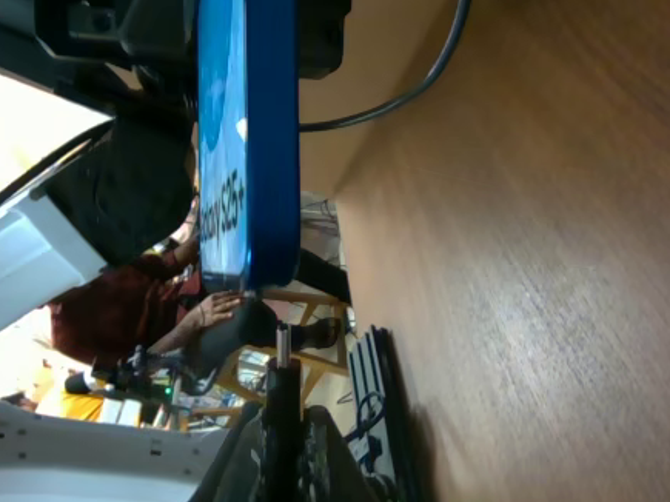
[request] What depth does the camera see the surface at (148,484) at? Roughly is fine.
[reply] About 0.33 meters
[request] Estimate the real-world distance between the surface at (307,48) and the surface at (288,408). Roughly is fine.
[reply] About 0.13 meters
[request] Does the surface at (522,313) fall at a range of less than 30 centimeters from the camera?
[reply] No
